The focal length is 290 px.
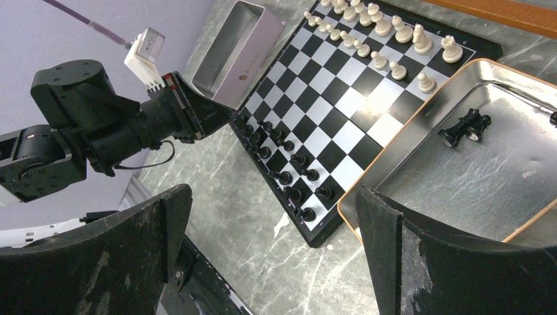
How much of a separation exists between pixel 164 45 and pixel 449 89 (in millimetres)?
682

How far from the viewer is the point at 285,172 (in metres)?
0.39

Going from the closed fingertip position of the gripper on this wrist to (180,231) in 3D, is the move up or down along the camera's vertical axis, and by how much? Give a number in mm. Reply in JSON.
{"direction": "down", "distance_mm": 18}

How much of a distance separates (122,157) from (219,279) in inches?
9.15

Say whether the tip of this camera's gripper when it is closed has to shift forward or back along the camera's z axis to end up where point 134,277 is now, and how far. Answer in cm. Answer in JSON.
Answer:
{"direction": "back", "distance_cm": 5.4}

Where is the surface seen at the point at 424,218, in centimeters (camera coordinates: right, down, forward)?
(4.8, 2.1, 9.7)

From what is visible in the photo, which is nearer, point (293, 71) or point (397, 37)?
point (397, 37)

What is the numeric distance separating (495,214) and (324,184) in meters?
0.17

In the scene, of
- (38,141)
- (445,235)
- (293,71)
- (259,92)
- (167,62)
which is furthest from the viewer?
(167,62)

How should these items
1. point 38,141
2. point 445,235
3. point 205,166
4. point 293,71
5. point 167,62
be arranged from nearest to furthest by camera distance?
point 445,235 → point 38,141 → point 293,71 → point 205,166 → point 167,62

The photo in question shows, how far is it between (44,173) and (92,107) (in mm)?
92

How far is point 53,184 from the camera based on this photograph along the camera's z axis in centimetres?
32.6

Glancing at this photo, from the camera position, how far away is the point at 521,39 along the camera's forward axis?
0.27m

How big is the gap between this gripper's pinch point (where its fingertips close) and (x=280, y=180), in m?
0.24

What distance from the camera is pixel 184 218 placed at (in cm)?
14.4

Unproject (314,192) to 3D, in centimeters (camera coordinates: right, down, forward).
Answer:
(3.6, 4.3, 33.3)

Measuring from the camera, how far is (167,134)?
0.39 meters

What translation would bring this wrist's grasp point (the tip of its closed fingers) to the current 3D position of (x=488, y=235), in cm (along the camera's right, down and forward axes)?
(18.1, 5.0, 9.2)

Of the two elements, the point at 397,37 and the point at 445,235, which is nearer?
the point at 445,235

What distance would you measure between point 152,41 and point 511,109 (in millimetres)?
401

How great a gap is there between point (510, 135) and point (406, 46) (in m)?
0.14

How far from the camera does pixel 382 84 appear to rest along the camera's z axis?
0.33 metres

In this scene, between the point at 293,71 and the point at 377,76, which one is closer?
the point at 377,76

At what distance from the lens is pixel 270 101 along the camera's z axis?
45.6 centimetres

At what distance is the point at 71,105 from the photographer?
0.981 ft

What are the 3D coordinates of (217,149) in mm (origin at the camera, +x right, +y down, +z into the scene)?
(-128, -12, 547)

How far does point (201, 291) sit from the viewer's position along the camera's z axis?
0.46 meters
